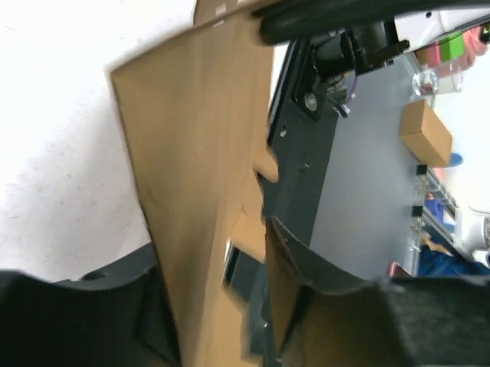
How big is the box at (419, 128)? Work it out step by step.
True size ≈ 18.6 cm
Opposite edges: (405, 108), (447, 165)
Size in the image = √((447 - 405)² + (165 - 108)²) = 71 px
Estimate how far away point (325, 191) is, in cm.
51.6
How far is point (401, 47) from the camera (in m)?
0.390
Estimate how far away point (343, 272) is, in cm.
8.0
